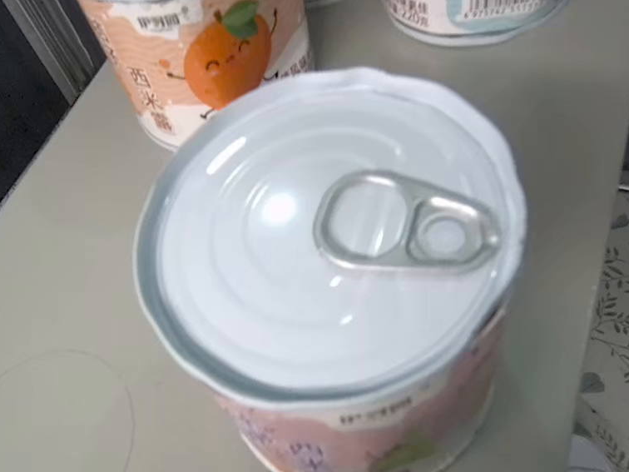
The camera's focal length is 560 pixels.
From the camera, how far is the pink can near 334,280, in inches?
4.0 inches.
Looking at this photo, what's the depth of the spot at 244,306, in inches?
4.0 inches.
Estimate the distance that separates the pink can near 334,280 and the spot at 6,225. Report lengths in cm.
16.2 centimetres.
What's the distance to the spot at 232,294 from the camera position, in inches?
4.1 inches.
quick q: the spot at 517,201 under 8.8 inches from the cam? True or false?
True.
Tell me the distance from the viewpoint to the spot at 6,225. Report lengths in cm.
21.0 centimetres.
